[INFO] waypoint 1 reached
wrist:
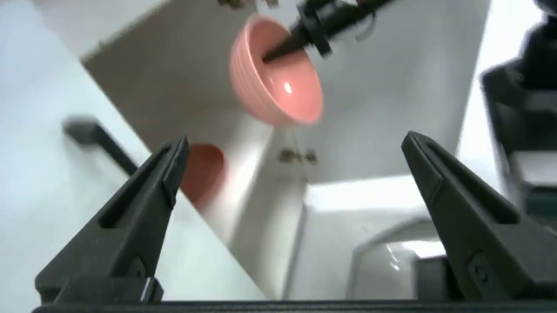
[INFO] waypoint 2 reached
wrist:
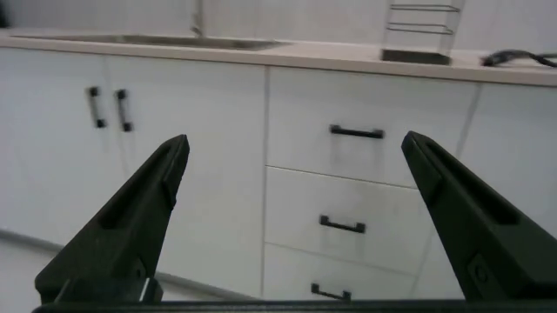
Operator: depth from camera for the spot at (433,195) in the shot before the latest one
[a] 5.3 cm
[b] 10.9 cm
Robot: b
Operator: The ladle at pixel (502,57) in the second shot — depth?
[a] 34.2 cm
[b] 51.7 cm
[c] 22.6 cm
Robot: b
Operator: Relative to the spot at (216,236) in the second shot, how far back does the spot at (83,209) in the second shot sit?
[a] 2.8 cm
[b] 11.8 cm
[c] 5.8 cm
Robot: b
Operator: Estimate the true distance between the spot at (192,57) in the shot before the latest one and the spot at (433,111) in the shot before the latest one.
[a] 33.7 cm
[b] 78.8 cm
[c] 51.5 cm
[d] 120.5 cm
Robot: c
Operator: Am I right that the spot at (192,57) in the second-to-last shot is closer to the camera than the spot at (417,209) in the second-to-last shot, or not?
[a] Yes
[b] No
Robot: a
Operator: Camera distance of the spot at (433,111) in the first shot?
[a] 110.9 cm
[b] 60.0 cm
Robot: b
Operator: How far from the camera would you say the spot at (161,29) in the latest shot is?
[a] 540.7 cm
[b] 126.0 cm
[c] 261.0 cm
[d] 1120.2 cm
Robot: b
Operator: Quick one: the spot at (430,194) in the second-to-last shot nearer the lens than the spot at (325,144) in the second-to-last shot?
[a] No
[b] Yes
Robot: b
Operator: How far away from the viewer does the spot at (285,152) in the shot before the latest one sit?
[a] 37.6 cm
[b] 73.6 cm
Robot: b
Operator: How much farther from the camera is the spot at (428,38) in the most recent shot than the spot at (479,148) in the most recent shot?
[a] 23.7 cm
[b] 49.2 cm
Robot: b
